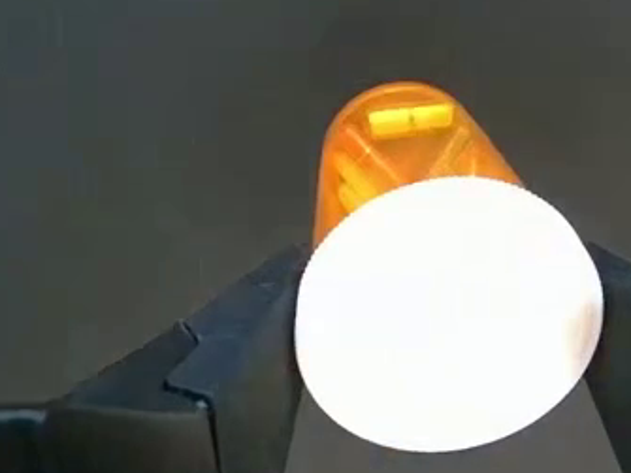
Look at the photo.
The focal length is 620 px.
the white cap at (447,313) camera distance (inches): 3.3
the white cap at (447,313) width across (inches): 1.7
